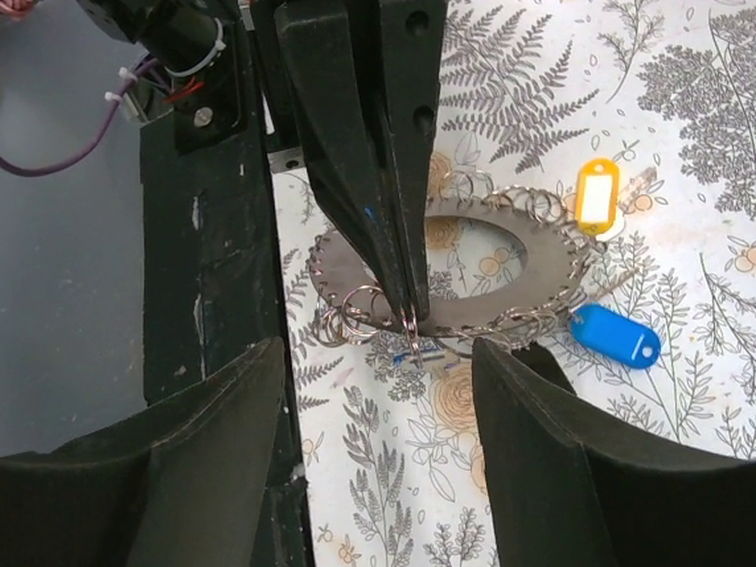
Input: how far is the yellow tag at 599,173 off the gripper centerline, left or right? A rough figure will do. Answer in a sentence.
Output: Measured sideways from the fingers, the position of the yellow tag at 599,173 is 13 centimeters right.
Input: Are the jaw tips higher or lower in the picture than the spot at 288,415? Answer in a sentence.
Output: The jaw tips are higher in the picture.
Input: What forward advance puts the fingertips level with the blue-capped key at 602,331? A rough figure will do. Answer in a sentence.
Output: The fingertips would draw even with the blue-capped key at 602,331 after a forward move of 7 centimeters.
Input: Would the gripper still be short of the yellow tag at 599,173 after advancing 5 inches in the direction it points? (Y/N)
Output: Y
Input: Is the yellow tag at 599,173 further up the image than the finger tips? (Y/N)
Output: Y.
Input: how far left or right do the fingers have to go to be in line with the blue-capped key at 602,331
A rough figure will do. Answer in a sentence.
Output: The left/right gap between the gripper fingers and the blue-capped key at 602,331 measures 11 centimeters right.
